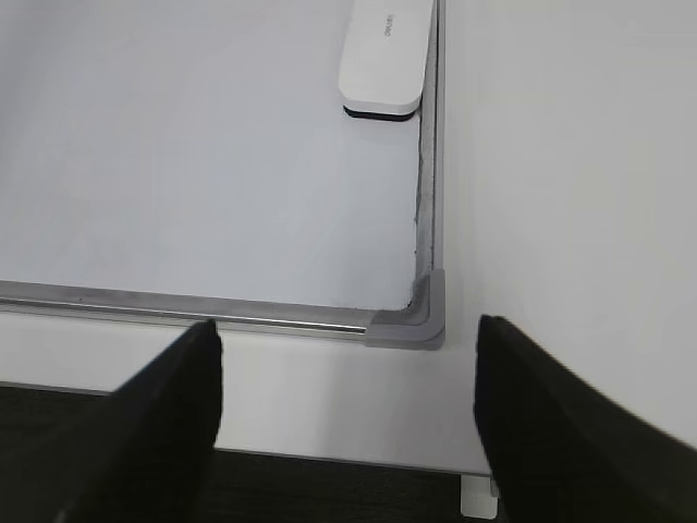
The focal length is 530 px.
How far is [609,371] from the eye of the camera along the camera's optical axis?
1.021ft

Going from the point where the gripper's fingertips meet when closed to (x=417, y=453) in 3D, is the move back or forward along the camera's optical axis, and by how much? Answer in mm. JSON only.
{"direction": "forward", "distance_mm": 172}

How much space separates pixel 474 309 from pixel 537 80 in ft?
0.66

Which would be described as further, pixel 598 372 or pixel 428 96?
pixel 428 96

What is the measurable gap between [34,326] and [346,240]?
0.660ft

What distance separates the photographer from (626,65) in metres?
0.42

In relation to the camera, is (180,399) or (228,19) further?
(228,19)

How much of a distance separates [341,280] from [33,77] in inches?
12.06

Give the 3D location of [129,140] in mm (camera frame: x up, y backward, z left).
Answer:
(75, -397, 164)

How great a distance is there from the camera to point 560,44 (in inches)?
17.17

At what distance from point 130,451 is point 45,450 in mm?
11

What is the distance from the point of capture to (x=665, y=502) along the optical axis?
0.06 metres

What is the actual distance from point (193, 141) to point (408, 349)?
0.22m

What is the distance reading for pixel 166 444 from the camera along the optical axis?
87 mm

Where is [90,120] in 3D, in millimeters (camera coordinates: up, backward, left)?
(92, -407, 197)

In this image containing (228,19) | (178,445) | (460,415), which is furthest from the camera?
(228,19)

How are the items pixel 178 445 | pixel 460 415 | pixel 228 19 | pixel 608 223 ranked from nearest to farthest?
pixel 178 445 < pixel 460 415 < pixel 608 223 < pixel 228 19

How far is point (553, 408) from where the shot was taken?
0.270 ft

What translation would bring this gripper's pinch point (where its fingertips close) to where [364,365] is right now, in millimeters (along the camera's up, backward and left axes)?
(-48, -196, -9)

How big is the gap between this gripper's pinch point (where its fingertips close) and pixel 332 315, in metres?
0.20

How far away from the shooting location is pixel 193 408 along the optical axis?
0.10 m

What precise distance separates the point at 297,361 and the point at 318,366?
0.042 ft

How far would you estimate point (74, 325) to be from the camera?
0.33 m

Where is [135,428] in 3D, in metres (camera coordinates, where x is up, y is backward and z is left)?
(-0.027, -0.077, 0.031)

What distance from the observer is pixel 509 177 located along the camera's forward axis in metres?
0.38

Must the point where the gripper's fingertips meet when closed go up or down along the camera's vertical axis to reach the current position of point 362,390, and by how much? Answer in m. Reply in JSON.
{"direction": "down", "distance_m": 0.061}

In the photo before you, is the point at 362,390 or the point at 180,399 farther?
the point at 362,390
